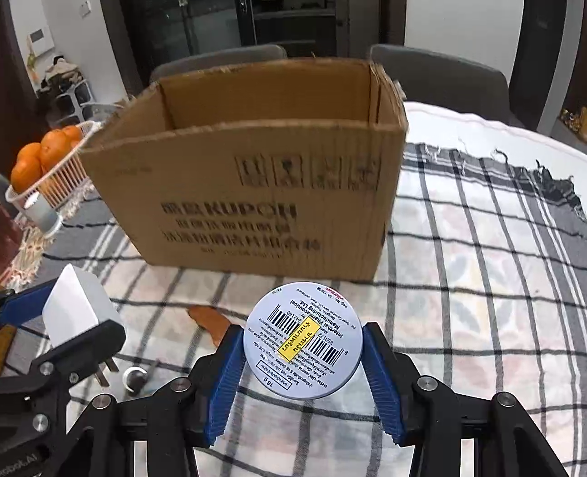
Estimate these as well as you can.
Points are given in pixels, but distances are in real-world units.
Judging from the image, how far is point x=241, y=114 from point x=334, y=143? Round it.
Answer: It comes to 0.18 metres.
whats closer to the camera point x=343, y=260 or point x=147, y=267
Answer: It looks like point x=343, y=260 is nearer.
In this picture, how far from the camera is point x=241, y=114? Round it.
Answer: 0.28 metres.
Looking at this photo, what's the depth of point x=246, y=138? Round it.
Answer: 0.14 metres.
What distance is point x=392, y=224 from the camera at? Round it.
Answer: Point x=392, y=224 sits about 0.29 metres away.
